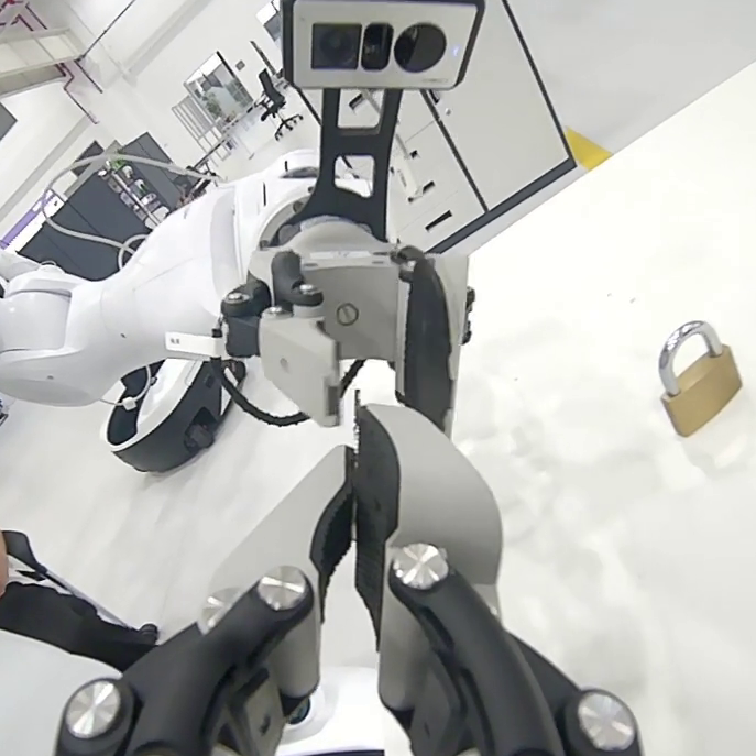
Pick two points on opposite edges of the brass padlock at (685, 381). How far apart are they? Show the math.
Real span ≈ 4.3 cm
Edge pixels: (662, 402), (726, 346)
Span in the image = sqrt((726 - 662)^2 + (402 - 346)^2) = 85 px
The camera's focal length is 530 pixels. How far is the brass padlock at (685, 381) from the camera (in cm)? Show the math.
Distance = focal length * real span / span in the image = 530 * 4.3 / 85 = 26.8 cm
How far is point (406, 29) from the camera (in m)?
0.171
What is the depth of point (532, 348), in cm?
42.5
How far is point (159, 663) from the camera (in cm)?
7.7
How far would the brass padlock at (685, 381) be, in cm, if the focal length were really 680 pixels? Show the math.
Distance = focal length * real span / span in the image = 680 * 4.3 / 85 = 34.4 cm
